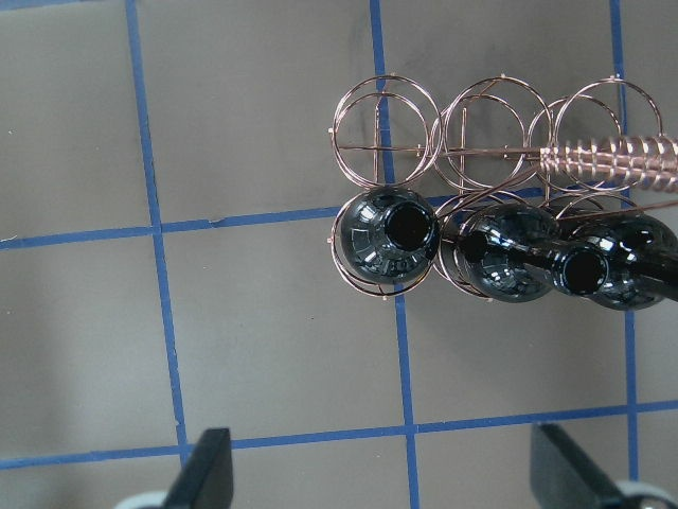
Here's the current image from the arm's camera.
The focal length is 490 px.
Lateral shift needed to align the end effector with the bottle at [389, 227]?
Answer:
1.2 cm right
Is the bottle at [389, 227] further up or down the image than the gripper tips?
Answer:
up
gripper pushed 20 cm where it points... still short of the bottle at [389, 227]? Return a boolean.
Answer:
false
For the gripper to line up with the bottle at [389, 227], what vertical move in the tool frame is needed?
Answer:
6.4 cm up
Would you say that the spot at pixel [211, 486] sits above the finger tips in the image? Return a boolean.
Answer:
false
